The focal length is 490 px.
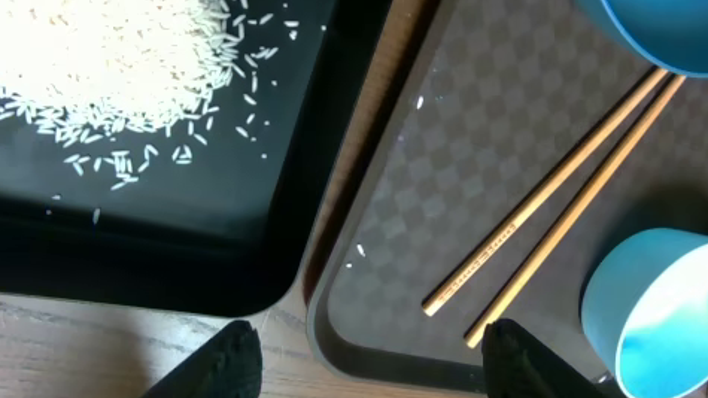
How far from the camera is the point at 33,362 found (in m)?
0.235

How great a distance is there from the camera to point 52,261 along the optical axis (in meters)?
0.198

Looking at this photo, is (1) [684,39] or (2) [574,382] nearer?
(2) [574,382]

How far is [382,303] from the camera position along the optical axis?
282mm

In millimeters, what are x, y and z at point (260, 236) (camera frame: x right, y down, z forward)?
(-46, 18, 242)

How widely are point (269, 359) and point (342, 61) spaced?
168 mm

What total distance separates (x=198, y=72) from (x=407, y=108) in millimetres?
99

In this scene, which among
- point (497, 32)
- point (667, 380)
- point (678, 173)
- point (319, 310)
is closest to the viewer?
point (497, 32)

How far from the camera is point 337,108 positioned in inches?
8.18

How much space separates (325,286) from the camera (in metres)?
0.256

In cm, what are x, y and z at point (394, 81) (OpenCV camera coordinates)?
(2.0, -5.8, 23.5)

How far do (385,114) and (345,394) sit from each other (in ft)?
0.570

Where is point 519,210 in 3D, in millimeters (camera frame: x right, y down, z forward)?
(98, 7, 286)

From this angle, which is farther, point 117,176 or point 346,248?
point 346,248

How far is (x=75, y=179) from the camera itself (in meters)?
0.207

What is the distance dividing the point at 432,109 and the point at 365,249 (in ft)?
0.272

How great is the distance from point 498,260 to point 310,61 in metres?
0.167

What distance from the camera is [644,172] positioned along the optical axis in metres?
0.309

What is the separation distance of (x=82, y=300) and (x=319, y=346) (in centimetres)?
12.4

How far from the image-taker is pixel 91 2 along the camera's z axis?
0.605 feet

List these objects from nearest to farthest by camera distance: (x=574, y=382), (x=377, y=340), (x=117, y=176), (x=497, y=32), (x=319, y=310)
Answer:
(x=574, y=382) → (x=117, y=176) → (x=497, y=32) → (x=319, y=310) → (x=377, y=340)

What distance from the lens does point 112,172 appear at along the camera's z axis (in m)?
0.211

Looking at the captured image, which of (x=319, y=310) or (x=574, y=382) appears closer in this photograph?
(x=574, y=382)
